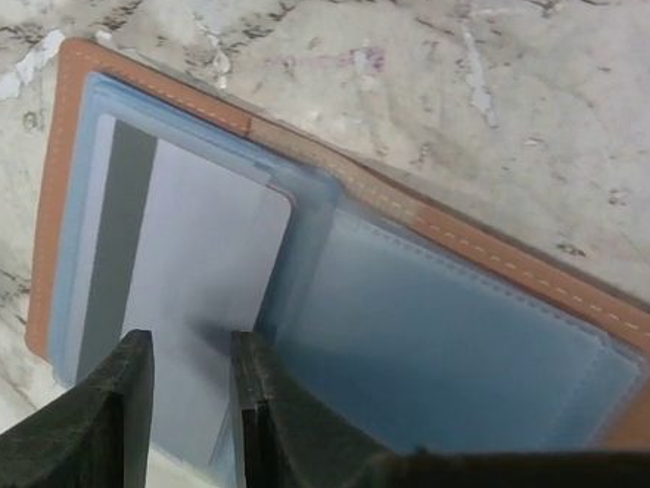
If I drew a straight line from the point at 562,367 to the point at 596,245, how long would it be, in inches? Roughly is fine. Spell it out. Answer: One inch.
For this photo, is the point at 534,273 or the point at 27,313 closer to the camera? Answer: The point at 534,273.
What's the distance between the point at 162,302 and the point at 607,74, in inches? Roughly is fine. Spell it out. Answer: Four inches.
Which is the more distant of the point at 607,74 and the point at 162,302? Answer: The point at 162,302.
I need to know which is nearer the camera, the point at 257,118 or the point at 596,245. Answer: The point at 596,245.
